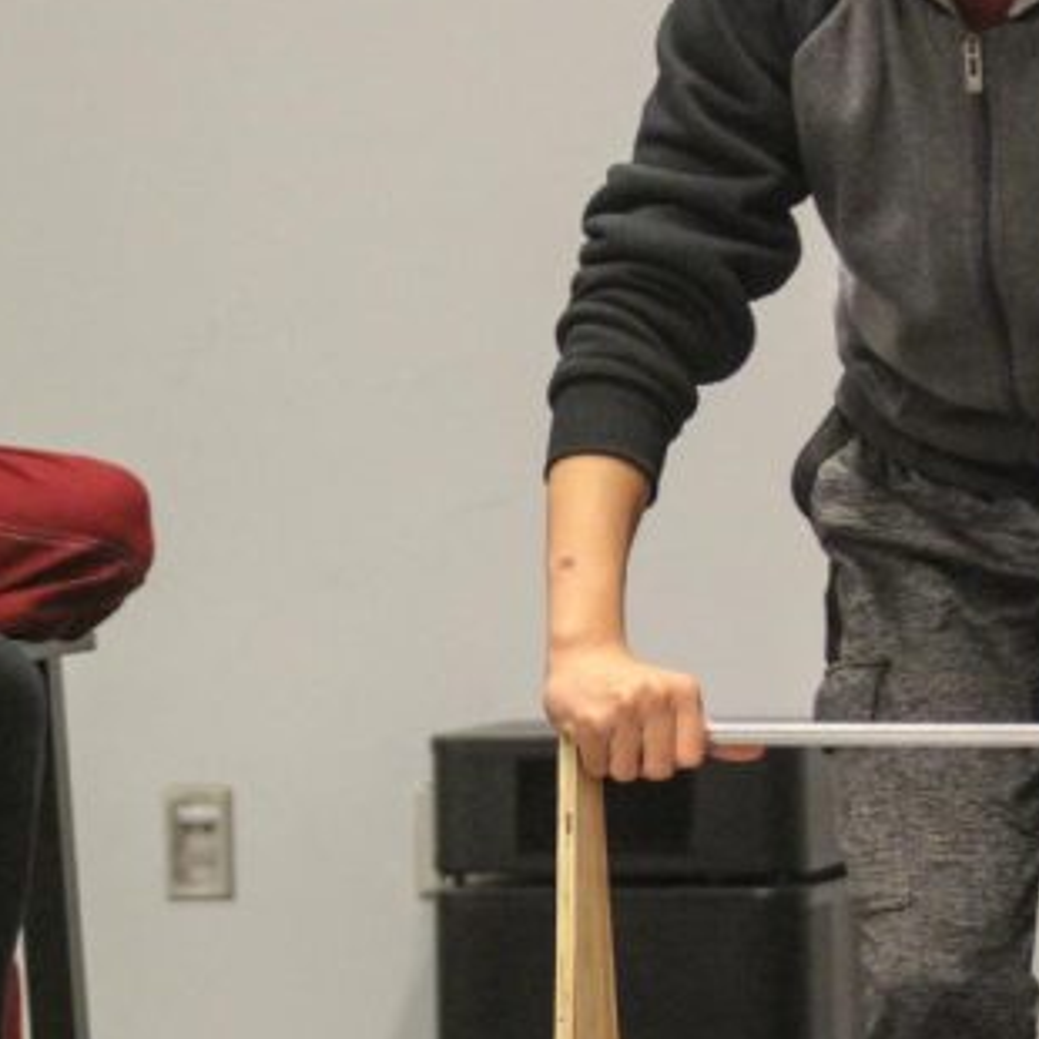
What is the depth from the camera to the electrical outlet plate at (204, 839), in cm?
916.2
